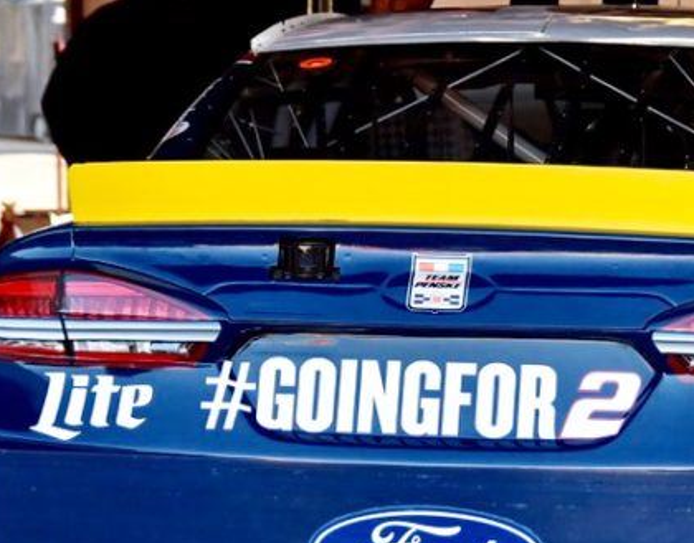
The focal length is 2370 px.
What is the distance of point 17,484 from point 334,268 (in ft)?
2.14

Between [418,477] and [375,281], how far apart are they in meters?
0.33

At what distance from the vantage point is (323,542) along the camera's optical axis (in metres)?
3.88

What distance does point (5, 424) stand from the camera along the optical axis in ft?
13.2

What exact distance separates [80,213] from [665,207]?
102cm

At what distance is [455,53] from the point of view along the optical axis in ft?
16.0

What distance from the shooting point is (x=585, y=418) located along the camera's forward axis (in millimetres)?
3789

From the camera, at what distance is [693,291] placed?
12.4 ft

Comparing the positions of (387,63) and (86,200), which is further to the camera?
(387,63)

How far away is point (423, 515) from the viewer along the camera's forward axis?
151 inches

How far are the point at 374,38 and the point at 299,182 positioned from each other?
101 cm

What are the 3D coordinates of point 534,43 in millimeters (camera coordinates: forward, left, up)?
(4810, -380, 463)

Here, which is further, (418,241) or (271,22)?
(271,22)

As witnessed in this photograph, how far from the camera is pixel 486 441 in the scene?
3.82 meters

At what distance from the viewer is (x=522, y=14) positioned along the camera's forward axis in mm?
5038

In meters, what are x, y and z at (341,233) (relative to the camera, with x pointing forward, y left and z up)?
(3.95, 0.01, 0.06)

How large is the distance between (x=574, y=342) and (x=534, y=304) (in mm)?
88

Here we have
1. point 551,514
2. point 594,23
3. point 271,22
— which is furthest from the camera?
point 271,22

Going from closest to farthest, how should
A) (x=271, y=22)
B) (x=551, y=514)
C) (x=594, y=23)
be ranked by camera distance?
(x=551, y=514) → (x=594, y=23) → (x=271, y=22)

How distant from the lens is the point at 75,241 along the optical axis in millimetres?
4054

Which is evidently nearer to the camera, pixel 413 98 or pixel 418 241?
pixel 418 241

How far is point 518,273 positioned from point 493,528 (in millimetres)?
415

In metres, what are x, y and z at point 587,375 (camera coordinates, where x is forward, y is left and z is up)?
(3.79, -0.39, -0.17)
